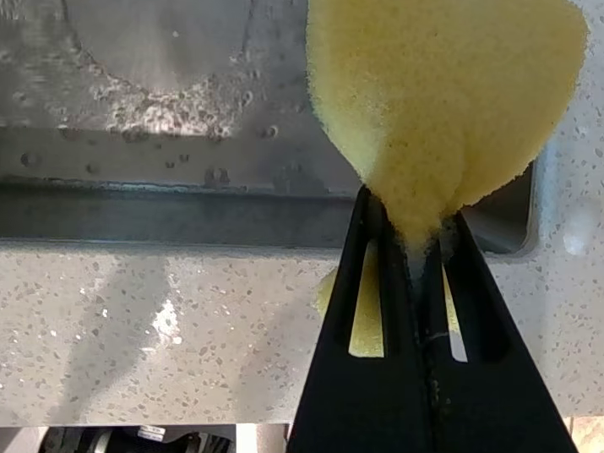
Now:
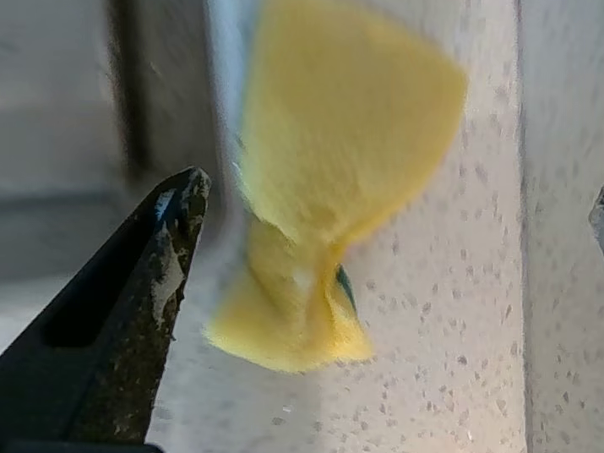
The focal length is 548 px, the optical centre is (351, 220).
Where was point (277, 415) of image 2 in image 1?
[534, 336]
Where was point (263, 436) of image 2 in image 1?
[526, 344]
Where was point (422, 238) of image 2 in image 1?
out of view
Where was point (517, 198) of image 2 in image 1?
out of view
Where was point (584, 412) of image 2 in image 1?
out of view
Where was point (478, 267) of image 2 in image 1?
out of view
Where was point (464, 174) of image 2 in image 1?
out of view
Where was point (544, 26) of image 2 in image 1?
out of view
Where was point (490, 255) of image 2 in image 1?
out of view
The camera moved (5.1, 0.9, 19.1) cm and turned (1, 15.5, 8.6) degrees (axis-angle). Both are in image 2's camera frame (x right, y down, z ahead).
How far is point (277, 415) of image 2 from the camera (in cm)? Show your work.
Same point in image 1: (534, 336)
Lens distortion: small
With the camera's turn undone = (534, 336) rotated by (-1, -15.5, -8.6) degrees = (395, 323)
Shift in x = 395 − 277 = 118 px
Pixels from centre = 395 − 351 = 44 px
Depth = (focal length × move right − pixels from centre × move ahead) ÷ shift = (548 × 5.1 − 44 × 19.1) ÷ 118 = (2794.8 − 840.4) ÷ 118 = 1954.4 ÷ 118 = 16.6 cm
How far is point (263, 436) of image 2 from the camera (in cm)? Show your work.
Same point in image 1: (526, 344)
Lens distortion: small
With the camera's turn undone = (526, 344) rotated by (-1, -15.5, -8.6) degrees = (389, 332)
Shift in x = 389 − 263 = 126 px
Pixels from centre = 389 − 351 = 38 px
Depth = (focal length × move right − pixels from centre × move ahead) ÷ shift = (548 × 5.1 − 38 × 19.1) ÷ 126 = (2794.8 − 725.8) ÷ 126 = 2069 ÷ 126 = 16.4 cm
